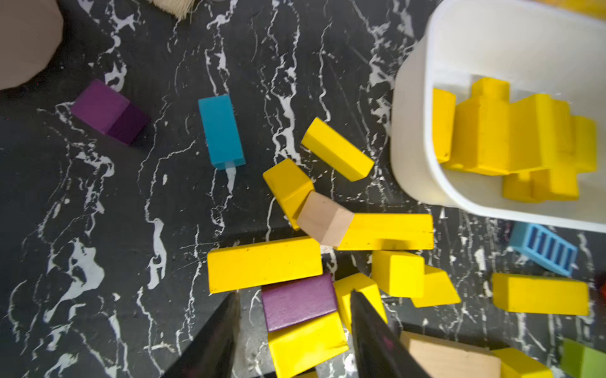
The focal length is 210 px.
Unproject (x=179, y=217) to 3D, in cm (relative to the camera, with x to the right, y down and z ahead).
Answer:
(-9.8, 2.6, 17.7)

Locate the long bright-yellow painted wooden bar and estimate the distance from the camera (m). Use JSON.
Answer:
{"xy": [264, 263], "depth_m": 0.168}

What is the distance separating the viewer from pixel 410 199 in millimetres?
207

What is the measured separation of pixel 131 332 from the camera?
0.537 feet

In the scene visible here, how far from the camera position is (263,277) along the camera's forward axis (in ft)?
0.55

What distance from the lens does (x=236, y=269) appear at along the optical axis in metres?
0.17

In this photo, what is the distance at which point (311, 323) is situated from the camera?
16.8 cm

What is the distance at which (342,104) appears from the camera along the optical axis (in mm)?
208

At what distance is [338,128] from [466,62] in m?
0.14

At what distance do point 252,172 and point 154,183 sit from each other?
0.08 m

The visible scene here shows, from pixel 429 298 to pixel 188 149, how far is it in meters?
0.24

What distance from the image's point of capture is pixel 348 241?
17.9cm

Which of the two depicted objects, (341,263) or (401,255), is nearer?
(401,255)

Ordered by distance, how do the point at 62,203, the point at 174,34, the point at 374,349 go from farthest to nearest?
the point at 174,34 > the point at 62,203 > the point at 374,349

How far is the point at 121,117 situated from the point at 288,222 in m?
0.15

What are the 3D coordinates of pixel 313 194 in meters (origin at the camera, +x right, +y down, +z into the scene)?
(0.013, 0.008, 0.166)

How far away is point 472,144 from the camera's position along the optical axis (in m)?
0.19
